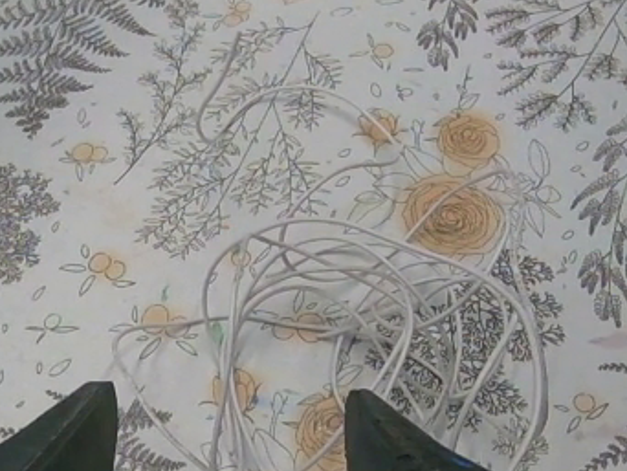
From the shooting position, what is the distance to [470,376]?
0.268 meters

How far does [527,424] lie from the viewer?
258mm

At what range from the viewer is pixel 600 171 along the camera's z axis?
0.321 metres

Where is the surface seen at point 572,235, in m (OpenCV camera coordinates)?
(0.104, 0.001, 0.303)

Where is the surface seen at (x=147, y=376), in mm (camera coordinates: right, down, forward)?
(-63, 53, 265)

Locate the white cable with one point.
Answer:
[345,316]

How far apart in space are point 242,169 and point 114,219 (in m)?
0.060

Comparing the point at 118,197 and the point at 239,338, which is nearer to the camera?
the point at 239,338

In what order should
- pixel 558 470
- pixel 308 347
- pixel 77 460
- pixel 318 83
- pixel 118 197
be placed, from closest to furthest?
pixel 77 460 → pixel 558 470 → pixel 308 347 → pixel 118 197 → pixel 318 83

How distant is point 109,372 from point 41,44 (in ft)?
0.614

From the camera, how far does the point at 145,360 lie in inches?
10.58

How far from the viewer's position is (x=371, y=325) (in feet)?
0.914

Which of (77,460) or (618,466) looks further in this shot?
(618,466)

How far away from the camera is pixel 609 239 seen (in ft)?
0.991

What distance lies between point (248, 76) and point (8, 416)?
191 millimetres

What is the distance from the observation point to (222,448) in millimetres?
251

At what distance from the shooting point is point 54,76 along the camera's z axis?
351mm

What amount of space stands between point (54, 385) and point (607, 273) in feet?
0.719
